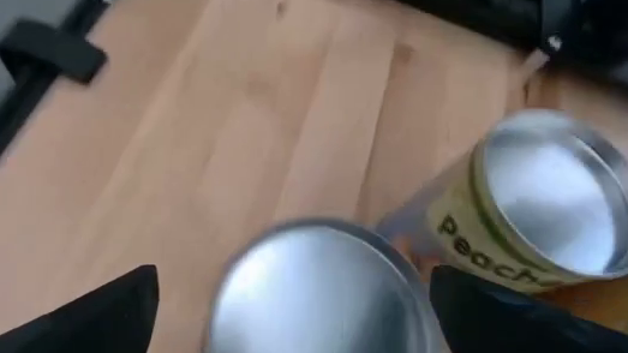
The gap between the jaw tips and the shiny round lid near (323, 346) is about 2 cm.
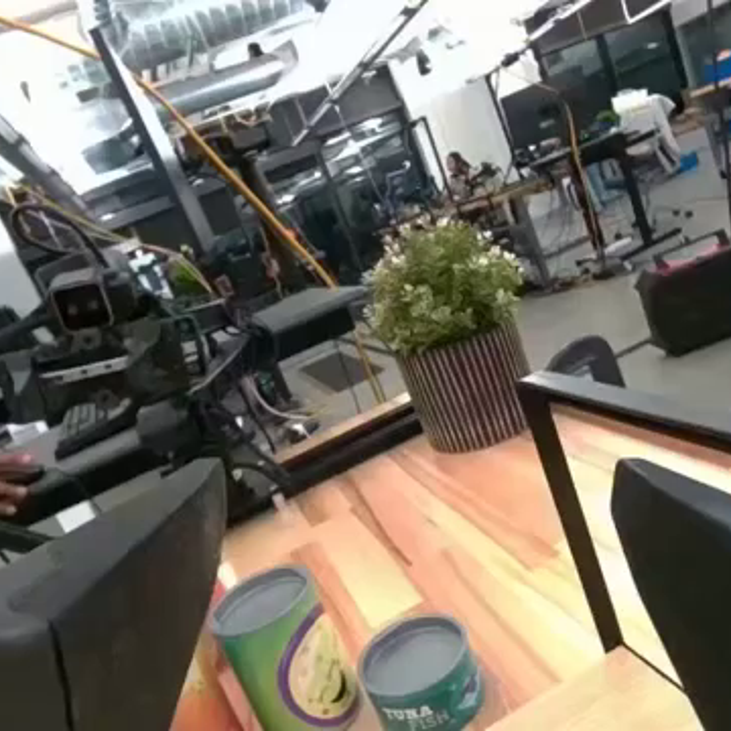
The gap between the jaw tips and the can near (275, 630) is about 28 cm.
